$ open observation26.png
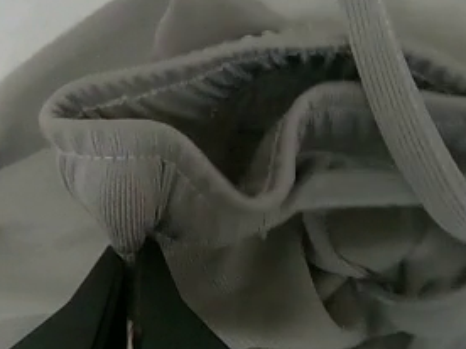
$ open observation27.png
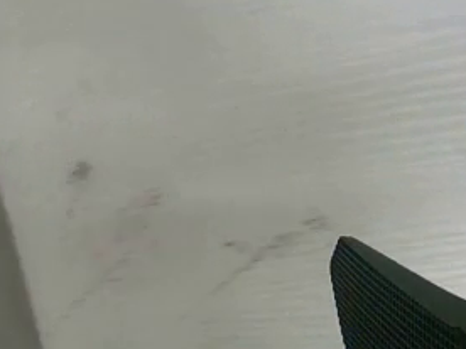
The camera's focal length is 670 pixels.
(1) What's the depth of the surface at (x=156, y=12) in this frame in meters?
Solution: 0.255
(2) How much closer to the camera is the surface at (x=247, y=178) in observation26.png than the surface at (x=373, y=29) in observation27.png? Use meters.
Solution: 0.084
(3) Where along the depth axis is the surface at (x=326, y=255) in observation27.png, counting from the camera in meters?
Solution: 0.271
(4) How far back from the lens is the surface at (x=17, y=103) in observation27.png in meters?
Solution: 0.268
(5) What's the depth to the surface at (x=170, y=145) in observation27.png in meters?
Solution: 0.267
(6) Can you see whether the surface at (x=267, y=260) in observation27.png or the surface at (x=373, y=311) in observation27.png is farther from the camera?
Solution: surface at (x=267, y=260) in observation27.png
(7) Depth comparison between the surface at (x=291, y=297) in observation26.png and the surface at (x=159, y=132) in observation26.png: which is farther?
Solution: surface at (x=291, y=297) in observation26.png
